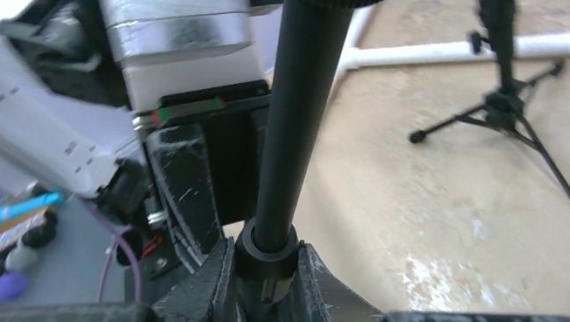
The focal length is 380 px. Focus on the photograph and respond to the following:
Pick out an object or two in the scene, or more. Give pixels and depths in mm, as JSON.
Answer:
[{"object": "small black tripod", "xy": [503, 99], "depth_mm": 395}]

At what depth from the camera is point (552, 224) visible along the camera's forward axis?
370 mm

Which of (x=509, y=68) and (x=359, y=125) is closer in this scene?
(x=509, y=68)

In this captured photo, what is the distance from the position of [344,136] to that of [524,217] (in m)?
0.259

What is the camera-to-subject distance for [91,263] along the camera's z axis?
25.80 inches

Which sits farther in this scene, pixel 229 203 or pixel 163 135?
pixel 229 203

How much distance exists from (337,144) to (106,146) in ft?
1.854

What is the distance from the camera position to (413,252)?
41.5cm

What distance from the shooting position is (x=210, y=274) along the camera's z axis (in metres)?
0.098

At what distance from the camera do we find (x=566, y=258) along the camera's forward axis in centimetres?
34.7

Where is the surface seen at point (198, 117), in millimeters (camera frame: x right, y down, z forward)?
(-36, -18, 158)

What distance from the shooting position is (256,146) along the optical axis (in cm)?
16.8

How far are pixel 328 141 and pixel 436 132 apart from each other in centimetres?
15.4

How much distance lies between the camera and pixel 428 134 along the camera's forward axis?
49.9 cm

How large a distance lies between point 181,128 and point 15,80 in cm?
40.0

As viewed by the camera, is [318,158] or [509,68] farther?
[318,158]

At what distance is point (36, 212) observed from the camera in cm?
79.9

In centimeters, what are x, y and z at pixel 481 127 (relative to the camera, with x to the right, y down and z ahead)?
(23.9, -4.0, 47.1)
